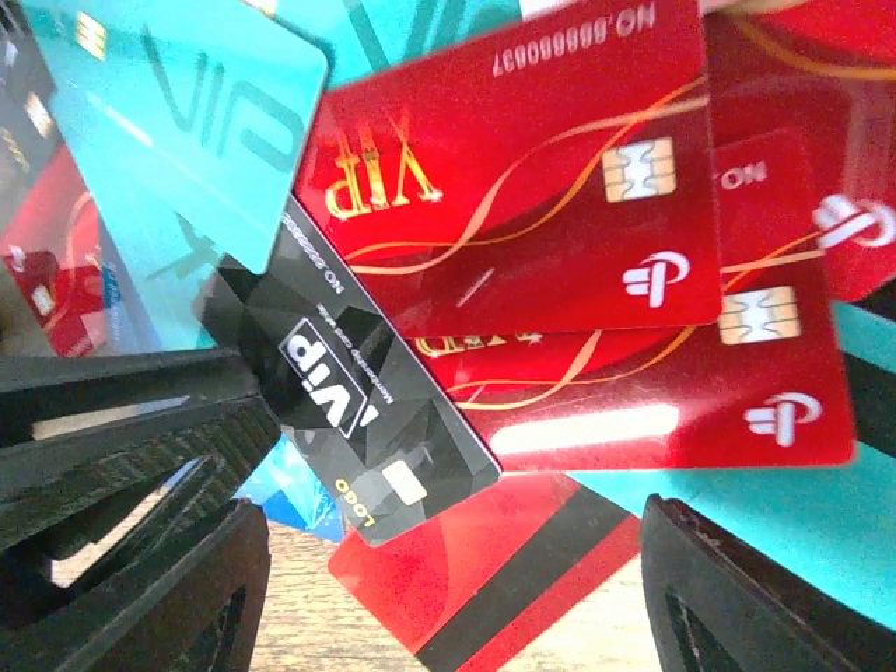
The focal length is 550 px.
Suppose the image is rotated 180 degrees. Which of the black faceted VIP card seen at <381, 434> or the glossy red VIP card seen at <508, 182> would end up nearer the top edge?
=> the black faceted VIP card
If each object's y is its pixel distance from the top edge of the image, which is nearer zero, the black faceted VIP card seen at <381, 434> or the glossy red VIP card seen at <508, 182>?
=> the glossy red VIP card
